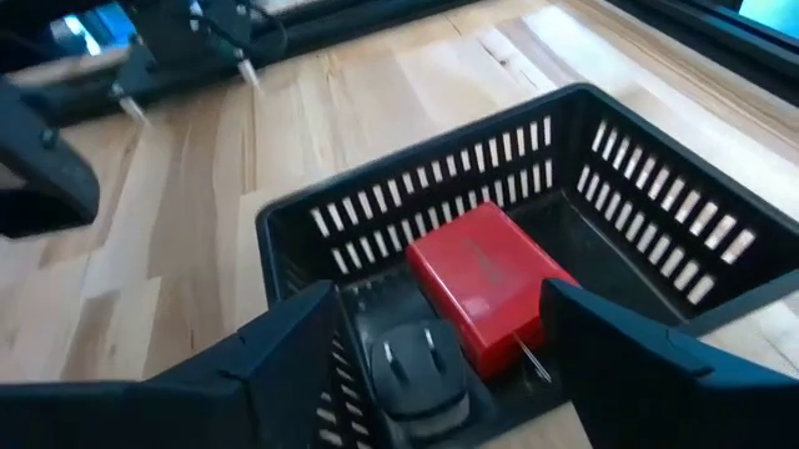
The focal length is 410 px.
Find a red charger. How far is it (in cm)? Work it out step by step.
Position in the image: (481, 267)
Edge pixels: (456, 220), (539, 346)
Span in pixels = sqrt((539 - 456)**2 + (346 - 220)**2) = 151 px
Physical span ~ 5.9 cm
Distance from the camera = focal length * physical span / span in pixels = 410 * 5.9 / 151 = 16.0 cm
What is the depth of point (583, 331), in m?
0.084
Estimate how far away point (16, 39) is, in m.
0.466
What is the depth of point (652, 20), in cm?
29.7
